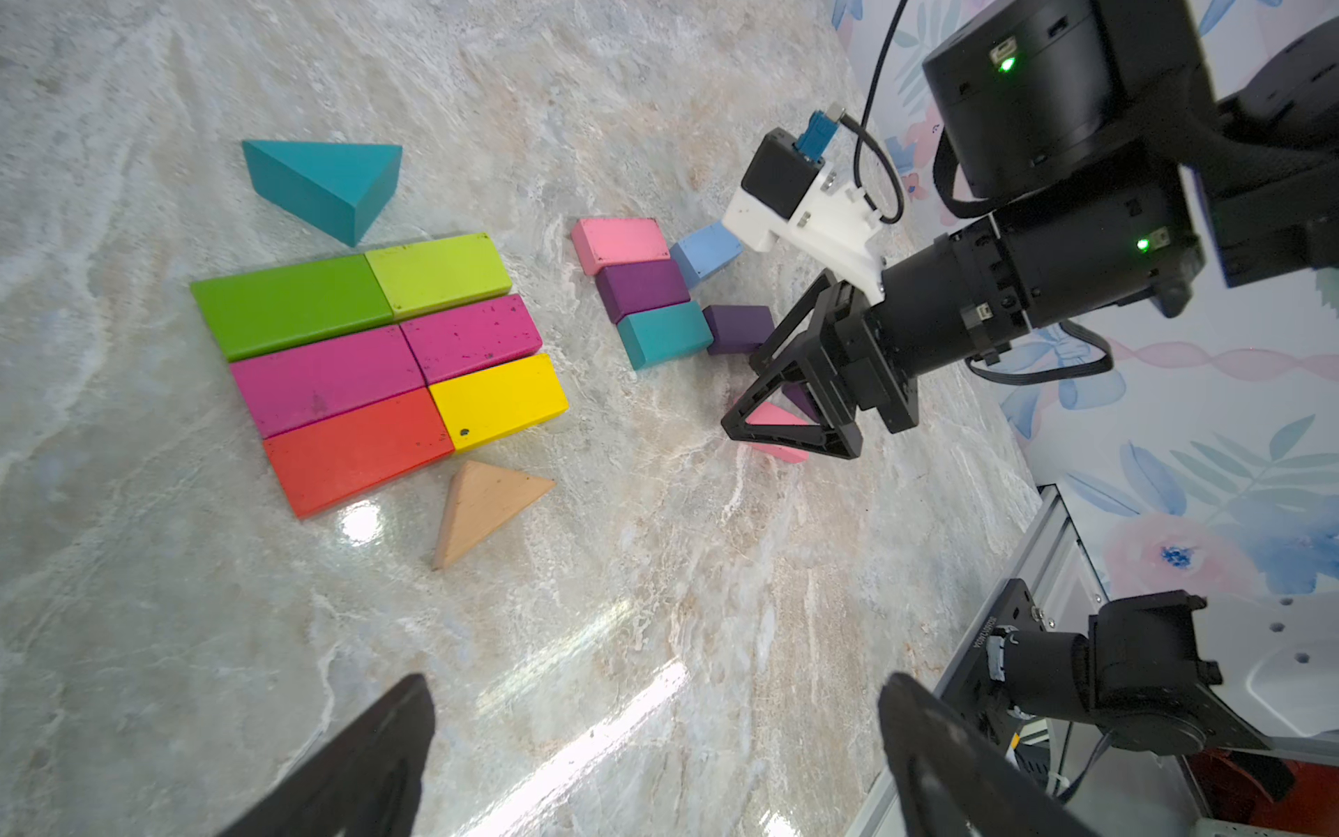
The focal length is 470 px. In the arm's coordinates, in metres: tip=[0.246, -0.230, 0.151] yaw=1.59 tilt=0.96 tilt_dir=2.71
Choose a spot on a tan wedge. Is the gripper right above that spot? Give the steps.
Tan wedge: pixel (484, 508)
Going straight down, the gripper lands at: (491, 651)
Offset right in the image ~ -0.016 m
Offset up in the image ~ 0.052 m
Image right, in the arm's axes = (cos(yaw), sin(yaw)) = (cos(1.59), sin(1.59)) = (-0.019, 1.000)
Image up, in the arm's axes = (-sin(yaw), cos(yaw)) = (-1.000, -0.019)
Move = offset right * image right + offset up * image up = -0.016 * (-0.019, 1.000) + 0.052 * (-1.000, -0.019) = (-0.052, -0.017) m
Target = tip + move = (0.246, -0.230) + (-0.052, -0.017) = (0.194, -0.247) m
Length of the move = sqrt((-0.052)**2 + (-0.017)**2) = 0.055 m
Lined up (within 0.02 m)? 0.055 >= 0.02, so no
